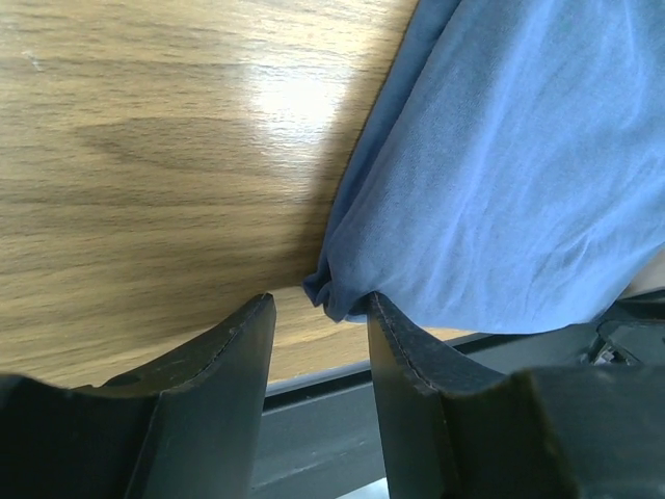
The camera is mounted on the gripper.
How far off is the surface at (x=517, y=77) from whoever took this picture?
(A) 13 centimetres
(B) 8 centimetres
(A) 13 centimetres

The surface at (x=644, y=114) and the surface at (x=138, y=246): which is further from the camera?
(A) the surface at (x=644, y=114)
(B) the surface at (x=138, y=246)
(A) the surface at (x=644, y=114)

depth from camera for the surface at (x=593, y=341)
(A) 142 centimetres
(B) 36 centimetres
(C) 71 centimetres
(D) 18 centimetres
(B) 36 centimetres

